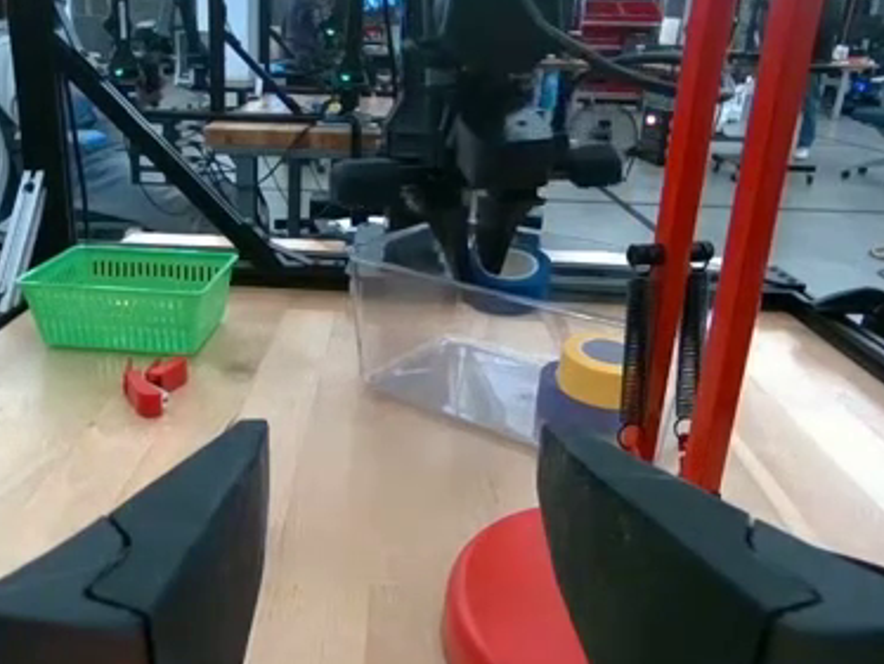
**Which way must you shift to be aligned with the blue tape roll near column 535, row 277: left or right?
1) right
2) left**
1

**What's the remaining forward stroke to the blue tape roll near column 535, row 277?
1) 0.408 meters
2) 0.835 meters**
1

